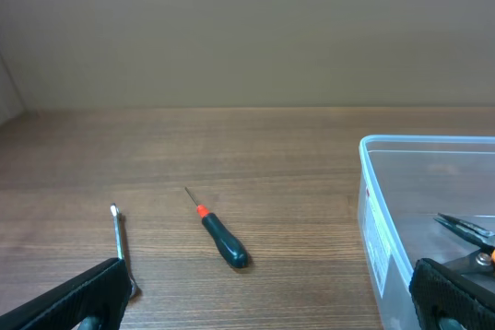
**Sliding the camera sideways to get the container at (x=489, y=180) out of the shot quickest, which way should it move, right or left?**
Left

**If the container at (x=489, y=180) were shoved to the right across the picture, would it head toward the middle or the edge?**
The edge

